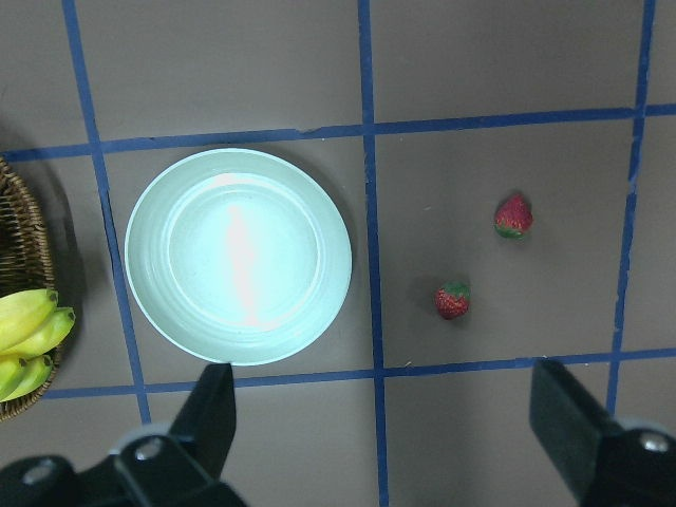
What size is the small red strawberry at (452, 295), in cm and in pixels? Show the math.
Real size ≈ 3.3 cm
Endpoints: (452, 282), (452, 318)
Apparent size = 318 - 282 = 36 px
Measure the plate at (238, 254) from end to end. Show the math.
Real size ≈ 19.7 cm
Endpoints: (125, 257), (351, 257)
Apparent size = 351 - 125 = 226 px
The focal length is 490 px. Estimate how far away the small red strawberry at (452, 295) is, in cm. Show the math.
Depth = focal length * real size / apparent size = 490 * 3.3 / 36 = 44.9 cm
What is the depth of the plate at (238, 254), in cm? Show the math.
Depth = focal length * real size / apparent size = 490 * 19.7 / 226 = 42.7 cm
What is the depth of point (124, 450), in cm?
9.8
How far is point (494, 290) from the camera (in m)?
0.474
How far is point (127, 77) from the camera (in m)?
0.414
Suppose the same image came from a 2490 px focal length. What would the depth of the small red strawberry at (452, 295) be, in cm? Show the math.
Depth = focal length * real size / apparent size = 2490 * 3.3 / 36 = 228.2 cm
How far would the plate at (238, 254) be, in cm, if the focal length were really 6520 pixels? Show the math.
Depth = focal length * real size / apparent size = 6520 * 19.7 / 226 = 568.3 cm
